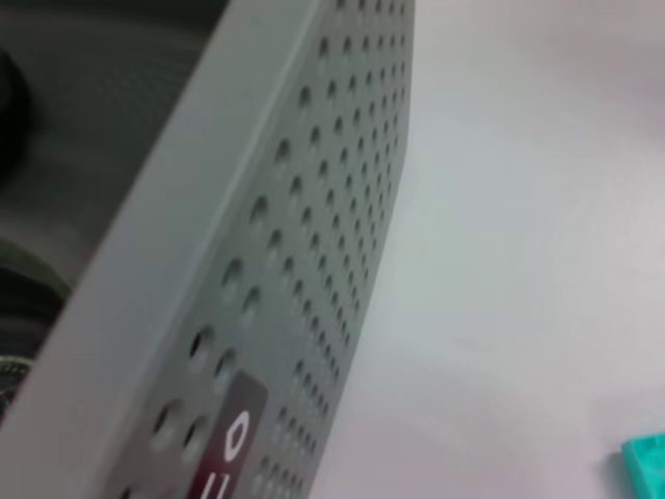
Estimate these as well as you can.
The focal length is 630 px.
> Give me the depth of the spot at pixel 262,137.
6.4 cm
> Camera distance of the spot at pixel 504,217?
22.4 cm
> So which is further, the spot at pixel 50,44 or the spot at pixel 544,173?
The spot at pixel 50,44
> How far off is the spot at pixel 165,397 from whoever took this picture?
7.4 cm
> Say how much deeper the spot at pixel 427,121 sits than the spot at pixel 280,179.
15.3 cm
